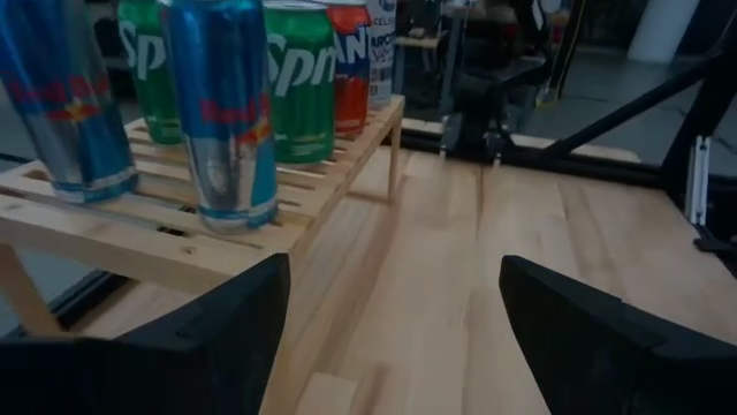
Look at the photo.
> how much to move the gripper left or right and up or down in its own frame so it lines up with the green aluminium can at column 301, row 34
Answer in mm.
left by 59, up by 83
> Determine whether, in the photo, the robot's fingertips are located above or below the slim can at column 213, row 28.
below
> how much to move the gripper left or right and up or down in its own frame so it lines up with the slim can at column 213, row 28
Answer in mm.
left by 84, up by 77
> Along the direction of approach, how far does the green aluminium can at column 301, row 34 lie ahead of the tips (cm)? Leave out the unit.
18.7
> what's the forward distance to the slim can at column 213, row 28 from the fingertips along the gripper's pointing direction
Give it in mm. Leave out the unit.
94
